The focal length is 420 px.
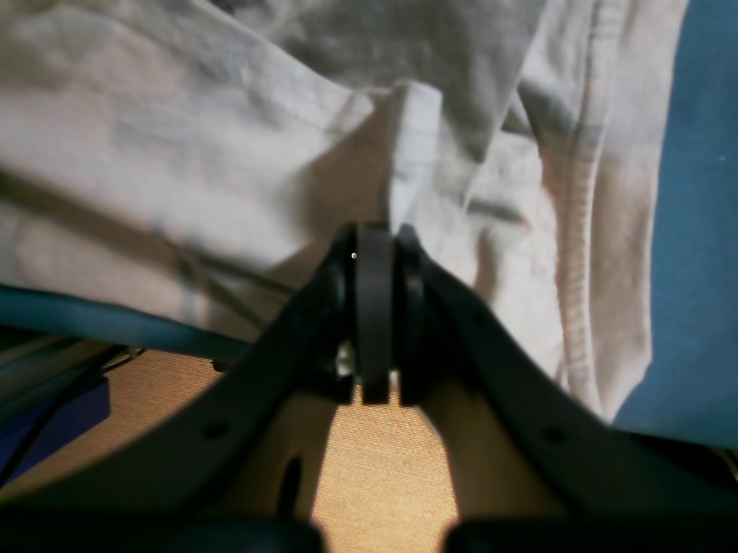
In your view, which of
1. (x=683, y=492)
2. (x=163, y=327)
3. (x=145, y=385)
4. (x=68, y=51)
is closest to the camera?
(x=683, y=492)

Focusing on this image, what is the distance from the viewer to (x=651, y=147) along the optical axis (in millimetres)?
135

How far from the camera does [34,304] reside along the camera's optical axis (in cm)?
18.4

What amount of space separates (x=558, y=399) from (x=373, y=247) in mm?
51

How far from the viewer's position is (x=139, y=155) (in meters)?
0.14

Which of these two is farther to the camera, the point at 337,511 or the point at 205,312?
the point at 337,511

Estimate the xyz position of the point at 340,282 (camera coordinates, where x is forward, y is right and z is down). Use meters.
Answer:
(0.094, -0.006, 0.001)

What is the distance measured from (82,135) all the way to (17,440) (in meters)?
0.34

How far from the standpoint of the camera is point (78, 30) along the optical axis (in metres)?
0.13

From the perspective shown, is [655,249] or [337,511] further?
[337,511]

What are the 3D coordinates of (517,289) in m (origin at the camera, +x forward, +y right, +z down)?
(0.143, 0.052, 0.004)

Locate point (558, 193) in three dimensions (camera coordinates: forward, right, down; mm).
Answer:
(144, 66, -29)

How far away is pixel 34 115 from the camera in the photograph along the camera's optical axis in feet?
0.46

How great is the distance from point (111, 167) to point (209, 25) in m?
0.06

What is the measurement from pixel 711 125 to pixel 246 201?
0.16 meters

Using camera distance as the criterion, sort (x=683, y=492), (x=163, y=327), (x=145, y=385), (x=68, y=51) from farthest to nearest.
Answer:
(x=145, y=385)
(x=163, y=327)
(x=68, y=51)
(x=683, y=492)

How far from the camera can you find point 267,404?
64 millimetres

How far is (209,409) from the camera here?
0.06 meters

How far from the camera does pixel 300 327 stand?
82mm

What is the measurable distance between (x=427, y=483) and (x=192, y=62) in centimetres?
113.6

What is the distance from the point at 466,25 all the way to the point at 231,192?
91 millimetres

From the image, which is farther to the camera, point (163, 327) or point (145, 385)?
point (145, 385)

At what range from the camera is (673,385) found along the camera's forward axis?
0.508ft
